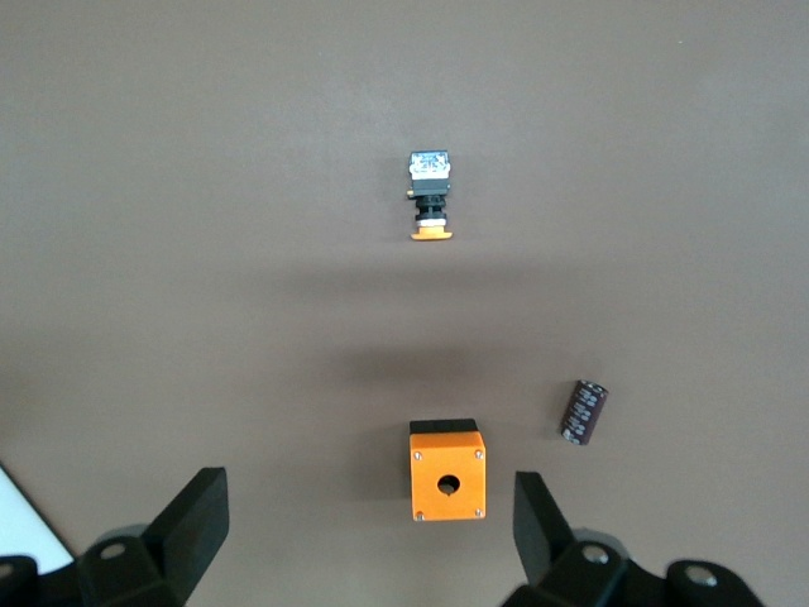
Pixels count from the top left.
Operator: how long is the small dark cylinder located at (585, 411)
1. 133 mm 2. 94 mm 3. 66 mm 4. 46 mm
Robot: 3.
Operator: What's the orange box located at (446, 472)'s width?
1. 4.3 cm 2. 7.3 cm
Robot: 2.
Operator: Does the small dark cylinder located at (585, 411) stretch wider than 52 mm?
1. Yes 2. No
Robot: 2.
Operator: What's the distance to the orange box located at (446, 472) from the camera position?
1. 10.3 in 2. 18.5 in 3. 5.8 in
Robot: 2.
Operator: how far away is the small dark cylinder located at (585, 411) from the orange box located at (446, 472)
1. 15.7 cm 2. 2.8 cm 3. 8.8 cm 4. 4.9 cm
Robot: 1.
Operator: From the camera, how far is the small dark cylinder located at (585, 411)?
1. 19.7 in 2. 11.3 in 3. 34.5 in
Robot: 1.
